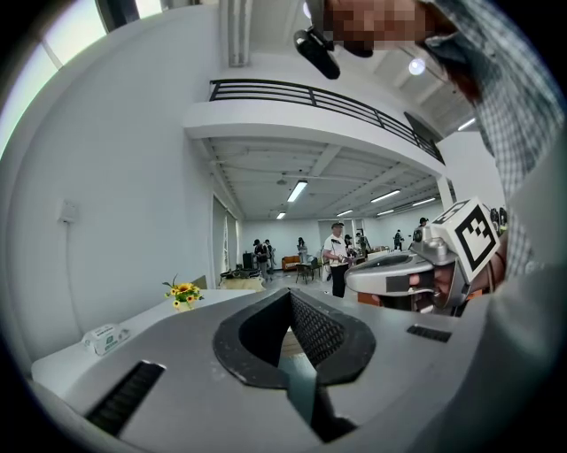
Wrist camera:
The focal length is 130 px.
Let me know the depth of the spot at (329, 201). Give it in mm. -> 4524 millimeters
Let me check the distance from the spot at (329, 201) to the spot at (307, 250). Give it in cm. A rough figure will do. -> 196 centimeters
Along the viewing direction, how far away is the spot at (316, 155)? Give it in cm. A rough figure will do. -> 224 centimeters
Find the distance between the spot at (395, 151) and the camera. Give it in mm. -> 1661 millimeters
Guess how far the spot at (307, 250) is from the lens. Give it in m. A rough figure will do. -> 4.89 meters
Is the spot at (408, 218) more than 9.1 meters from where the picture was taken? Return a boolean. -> false
